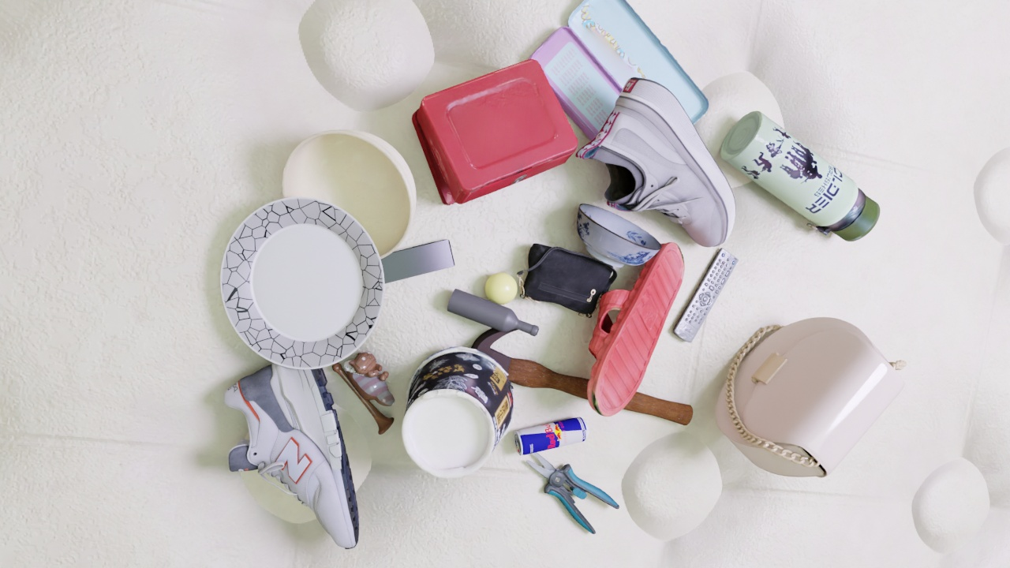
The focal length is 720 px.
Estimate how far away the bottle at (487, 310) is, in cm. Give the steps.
Endpoints: (449, 298), (538, 332)
Actual span ~ 11.6 cm
Apparent span = sqrt((538 - 449)**2 + (332 - 298)**2) = 95 px
Depth = focal length * actual span / apparent span = 720 * 11.6 / 95 = 87.9 cm
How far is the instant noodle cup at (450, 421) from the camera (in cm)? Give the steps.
Endpoints: (457, 347), (457, 477)
Actual span ~ 15.2 cm
Apparent span = 477 - 347 = 130 px
Depth = focal length * actual span / apparent span = 720 * 15.2 / 130 = 84.2 cm
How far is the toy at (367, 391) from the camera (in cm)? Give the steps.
Endpoints: (337, 363), (386, 431)
Actual span ~ 10.1 cm
Apparent span = sqrt((386 - 337)**2 + (431 - 363)**2) = 84 px
Depth = focal length * actual span / apparent span = 720 * 10.1 / 84 = 86.6 cm
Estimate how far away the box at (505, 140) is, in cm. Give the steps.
Endpoints: (425, 156), (561, 106)
Actual span ~ 16.9 cm
Apparent span = sqrt((561 - 425)**2 + (156 - 106)**2) = 145 px
Depth = focal length * actual span / apparent span = 720 * 16.9 / 145 = 83.9 cm
